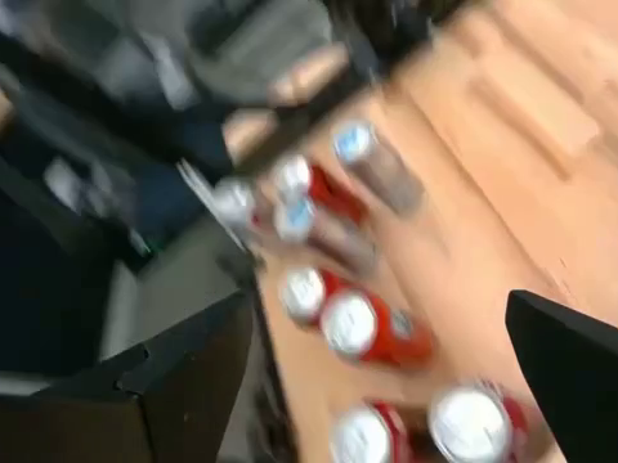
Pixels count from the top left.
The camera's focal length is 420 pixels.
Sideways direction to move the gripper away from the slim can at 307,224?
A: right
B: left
A
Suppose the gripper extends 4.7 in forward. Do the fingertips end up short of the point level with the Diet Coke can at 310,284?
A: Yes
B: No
A
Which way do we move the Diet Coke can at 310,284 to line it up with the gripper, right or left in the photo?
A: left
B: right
B
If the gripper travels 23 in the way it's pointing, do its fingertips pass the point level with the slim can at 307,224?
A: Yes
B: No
A
